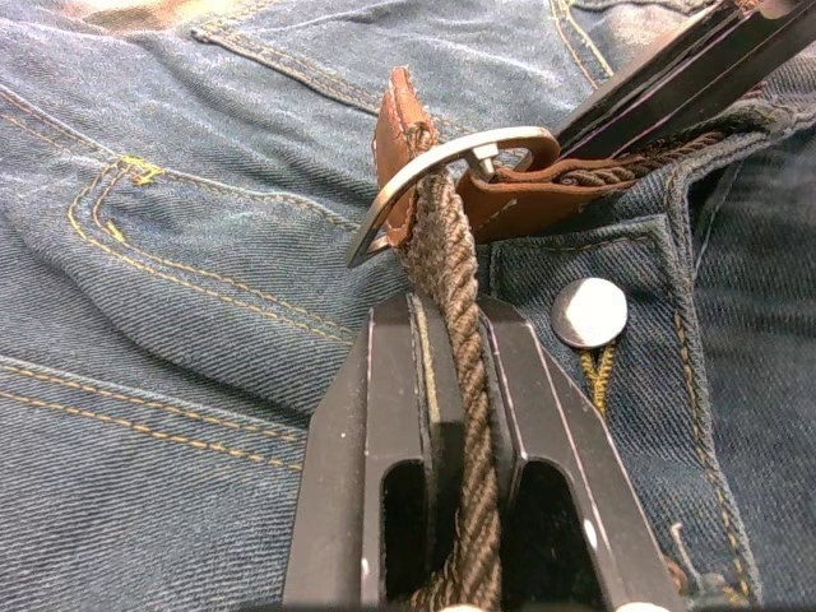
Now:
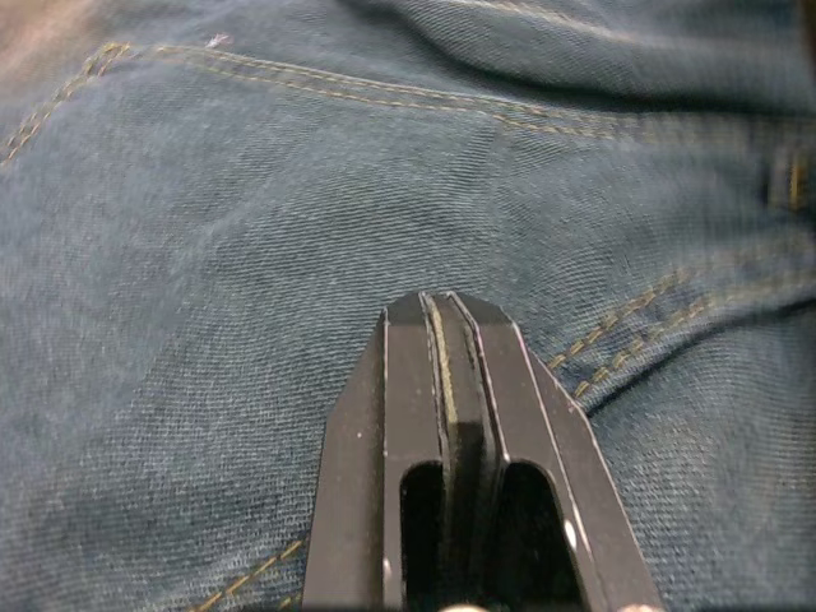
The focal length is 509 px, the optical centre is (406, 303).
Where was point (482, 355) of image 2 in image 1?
moved
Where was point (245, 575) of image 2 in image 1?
out of view
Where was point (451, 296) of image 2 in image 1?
moved
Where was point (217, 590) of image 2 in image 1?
out of view
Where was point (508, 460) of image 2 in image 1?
on the gripper
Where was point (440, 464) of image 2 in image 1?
on the gripper
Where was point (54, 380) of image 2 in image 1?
out of view
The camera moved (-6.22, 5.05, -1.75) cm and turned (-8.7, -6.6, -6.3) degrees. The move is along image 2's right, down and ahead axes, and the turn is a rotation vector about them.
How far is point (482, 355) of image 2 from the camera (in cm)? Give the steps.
Match in image 1: it moved, so can't triangulate
Depth by eye ≈ 6.8 cm
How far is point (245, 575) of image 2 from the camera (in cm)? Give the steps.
Match in image 1: out of view, so can't triangulate
Depth by eye ≈ 7.8 cm
